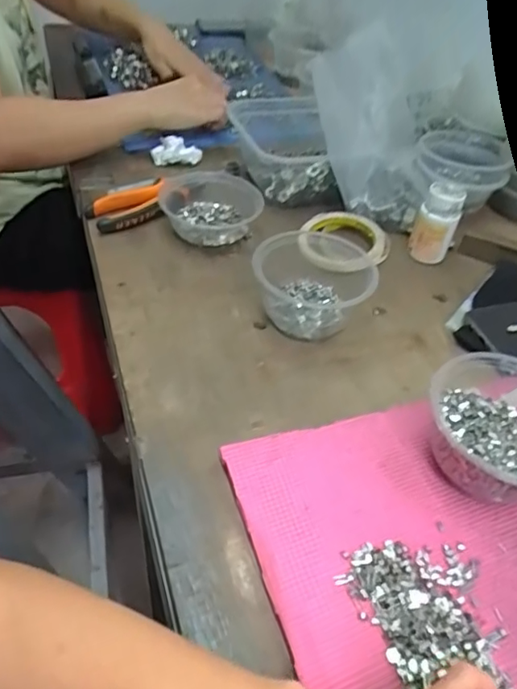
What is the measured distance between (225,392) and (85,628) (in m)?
0.223

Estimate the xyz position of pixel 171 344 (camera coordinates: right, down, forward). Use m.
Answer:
(-0.081, 0.000, 0.504)

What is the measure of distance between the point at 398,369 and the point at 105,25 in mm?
917

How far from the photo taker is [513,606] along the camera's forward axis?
35.1cm

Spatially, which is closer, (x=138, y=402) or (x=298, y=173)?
(x=138, y=402)

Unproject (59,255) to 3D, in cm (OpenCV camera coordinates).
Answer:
(-29.3, -13.1, 80.2)

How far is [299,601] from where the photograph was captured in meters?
0.342

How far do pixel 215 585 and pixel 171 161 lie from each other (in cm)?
54.7

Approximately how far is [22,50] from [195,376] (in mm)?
605

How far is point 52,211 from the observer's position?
766 mm

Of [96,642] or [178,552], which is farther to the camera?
[178,552]

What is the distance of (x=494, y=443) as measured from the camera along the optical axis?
1.243ft

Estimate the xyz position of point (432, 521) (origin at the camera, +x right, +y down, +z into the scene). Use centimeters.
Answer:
(12.5, 12.7, 38.9)

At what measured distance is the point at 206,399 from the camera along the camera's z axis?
45.3 cm

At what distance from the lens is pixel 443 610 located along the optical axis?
0.341m

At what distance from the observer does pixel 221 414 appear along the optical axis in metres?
0.444

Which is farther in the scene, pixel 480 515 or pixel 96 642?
pixel 480 515

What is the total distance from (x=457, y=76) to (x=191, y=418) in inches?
22.95

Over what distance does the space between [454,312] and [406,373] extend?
0.107 meters

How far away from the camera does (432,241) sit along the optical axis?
0.605m

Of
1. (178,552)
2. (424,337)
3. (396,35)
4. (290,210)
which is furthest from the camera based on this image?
(290,210)

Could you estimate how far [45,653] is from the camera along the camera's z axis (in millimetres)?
259

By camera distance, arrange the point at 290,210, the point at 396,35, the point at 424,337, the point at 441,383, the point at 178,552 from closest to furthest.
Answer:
the point at 178,552
the point at 441,383
the point at 424,337
the point at 396,35
the point at 290,210
